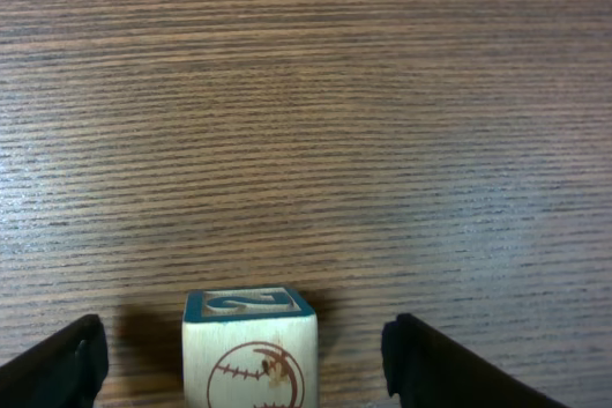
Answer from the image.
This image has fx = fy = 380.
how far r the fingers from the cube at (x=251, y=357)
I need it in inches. About 0.6 inches.
